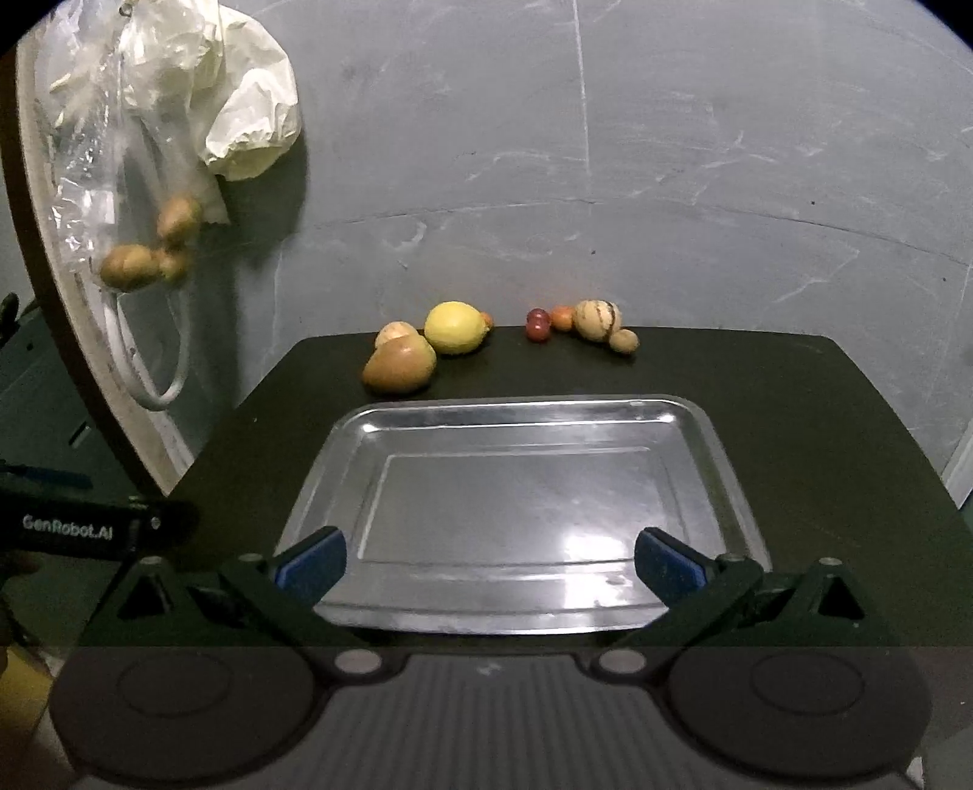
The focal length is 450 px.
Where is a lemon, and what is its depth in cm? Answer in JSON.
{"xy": [456, 327], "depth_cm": 43.0}
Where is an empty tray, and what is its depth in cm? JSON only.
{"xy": [716, 449], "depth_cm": 29.5}
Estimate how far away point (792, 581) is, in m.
0.08
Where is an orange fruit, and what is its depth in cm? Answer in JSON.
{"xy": [487, 319], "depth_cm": 48.4}
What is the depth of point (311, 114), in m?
0.38
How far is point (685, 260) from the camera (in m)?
0.43
